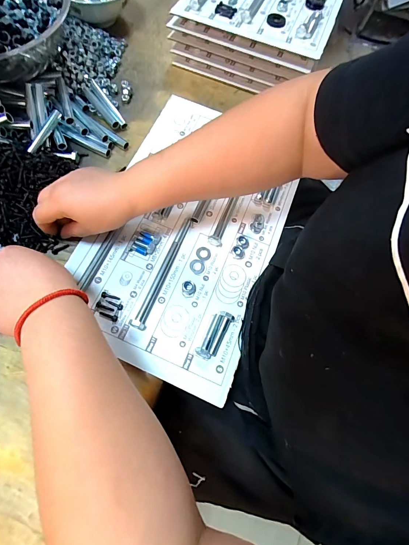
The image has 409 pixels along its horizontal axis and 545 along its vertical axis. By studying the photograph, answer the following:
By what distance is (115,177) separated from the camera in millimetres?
301

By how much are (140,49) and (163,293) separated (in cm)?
47.2

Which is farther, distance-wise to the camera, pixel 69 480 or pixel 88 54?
pixel 88 54

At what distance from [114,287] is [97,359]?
134 millimetres

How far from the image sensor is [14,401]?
0.314 metres

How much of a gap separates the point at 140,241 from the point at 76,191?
103 millimetres

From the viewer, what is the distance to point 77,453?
0.184m

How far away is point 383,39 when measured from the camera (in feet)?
5.848

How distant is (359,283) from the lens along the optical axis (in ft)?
0.622

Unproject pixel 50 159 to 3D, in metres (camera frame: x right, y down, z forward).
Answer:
(-0.216, -0.159, 0.384)

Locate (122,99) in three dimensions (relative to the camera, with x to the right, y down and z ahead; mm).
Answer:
(-136, -287, 452)

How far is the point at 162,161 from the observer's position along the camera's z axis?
294mm

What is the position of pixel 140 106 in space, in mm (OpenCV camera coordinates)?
(-108, -277, 458)

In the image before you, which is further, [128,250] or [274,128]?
[128,250]

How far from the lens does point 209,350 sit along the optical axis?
13.22 inches

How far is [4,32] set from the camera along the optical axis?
0.358m

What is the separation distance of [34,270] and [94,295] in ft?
0.307

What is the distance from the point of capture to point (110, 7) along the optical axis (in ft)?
1.522

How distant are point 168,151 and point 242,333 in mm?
223

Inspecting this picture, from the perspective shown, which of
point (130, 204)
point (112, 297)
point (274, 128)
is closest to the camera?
point (274, 128)

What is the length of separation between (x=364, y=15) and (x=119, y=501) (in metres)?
2.382

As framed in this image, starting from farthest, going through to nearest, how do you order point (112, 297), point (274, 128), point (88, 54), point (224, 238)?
1. point (88, 54)
2. point (224, 238)
3. point (112, 297)
4. point (274, 128)

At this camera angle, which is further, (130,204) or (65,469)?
(130,204)
